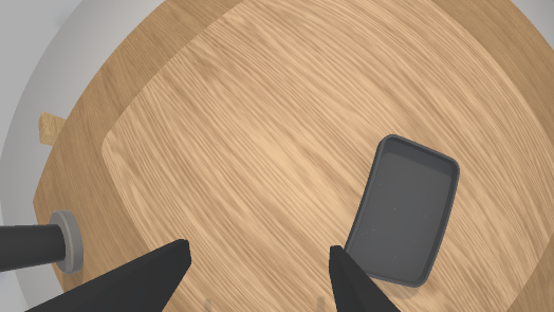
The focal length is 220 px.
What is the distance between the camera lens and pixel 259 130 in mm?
179

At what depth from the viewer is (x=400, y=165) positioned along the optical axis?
5.97 inches

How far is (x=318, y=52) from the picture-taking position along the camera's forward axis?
7.22 inches

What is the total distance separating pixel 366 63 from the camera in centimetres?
17.4

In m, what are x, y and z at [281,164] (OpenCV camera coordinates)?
(0.004, 0.006, 0.171)

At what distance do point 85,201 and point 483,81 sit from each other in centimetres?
48.0

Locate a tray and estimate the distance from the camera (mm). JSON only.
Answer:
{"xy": [403, 212], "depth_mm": 145}

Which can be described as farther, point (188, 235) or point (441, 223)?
point (188, 235)

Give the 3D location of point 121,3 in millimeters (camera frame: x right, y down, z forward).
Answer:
(-1646, -1595, 1545)

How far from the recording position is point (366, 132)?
0.164 m

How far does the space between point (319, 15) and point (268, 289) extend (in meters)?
0.255

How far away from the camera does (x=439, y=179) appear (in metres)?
0.144

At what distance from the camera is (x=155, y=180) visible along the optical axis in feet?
0.619

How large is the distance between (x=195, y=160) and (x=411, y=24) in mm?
252

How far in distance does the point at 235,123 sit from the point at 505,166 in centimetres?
26.2

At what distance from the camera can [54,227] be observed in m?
0.177

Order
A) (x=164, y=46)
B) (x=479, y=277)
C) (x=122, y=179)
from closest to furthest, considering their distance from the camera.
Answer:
(x=479, y=277) → (x=122, y=179) → (x=164, y=46)
